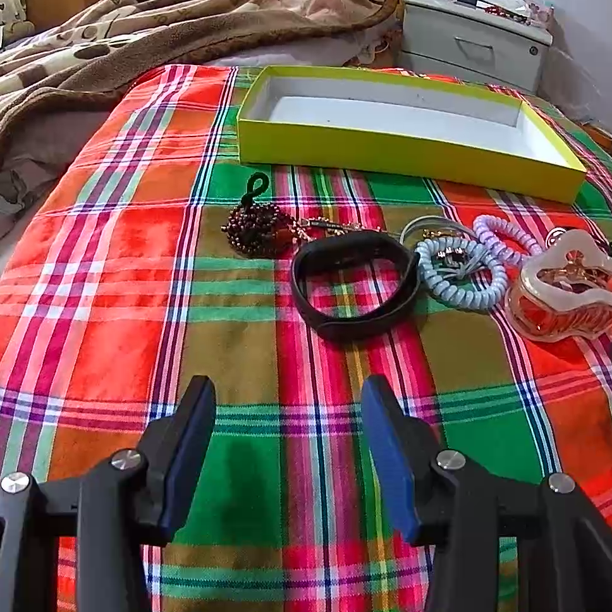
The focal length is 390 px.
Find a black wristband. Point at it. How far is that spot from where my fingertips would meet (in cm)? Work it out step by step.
Where the fingertips would meet: at (286, 386), depth ≈ 13.1 cm
Black wristband: at (346, 250), depth ≈ 19.3 cm
Ahead = object depth - fingertip depth = 19.3 - 13.1 = 6.2 cm
Right of the fingertips ≈ 3.0 cm
Down from the fingertips ≈ -5.2 cm
Total distance = sqrt(ahead^2 + right^2 + down^2) = sqrt(6.2^2 + 3.0^2 + (-5.2)^2) = 8.6 cm
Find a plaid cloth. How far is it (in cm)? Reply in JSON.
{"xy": [125, 293], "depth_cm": 18.7}
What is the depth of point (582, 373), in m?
0.15
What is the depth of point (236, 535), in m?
0.11
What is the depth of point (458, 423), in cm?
14.3
